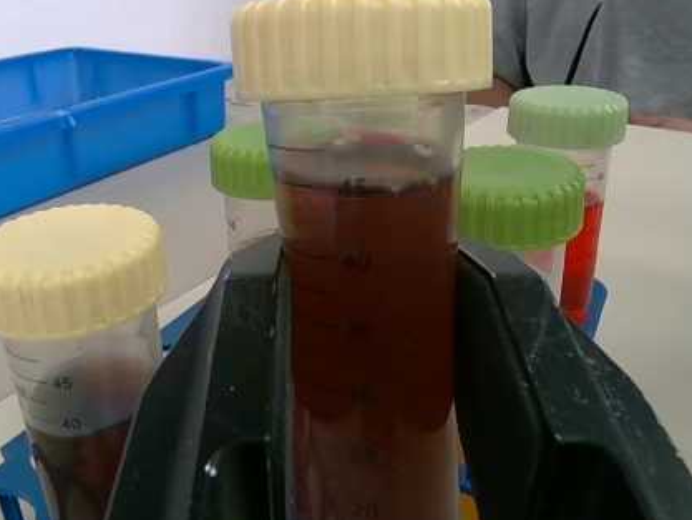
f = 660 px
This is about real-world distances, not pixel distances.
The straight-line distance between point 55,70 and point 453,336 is 65.0 cm.
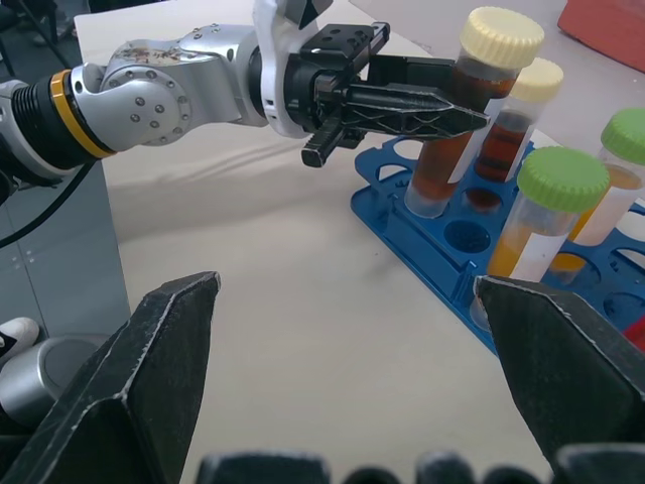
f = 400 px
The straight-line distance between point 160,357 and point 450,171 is 20.3 cm.
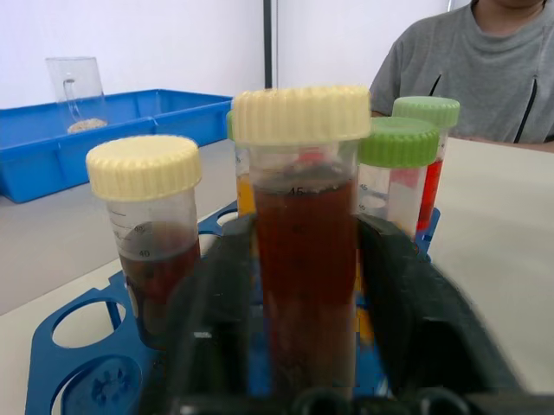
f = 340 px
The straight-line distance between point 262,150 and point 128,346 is 9.4 cm.
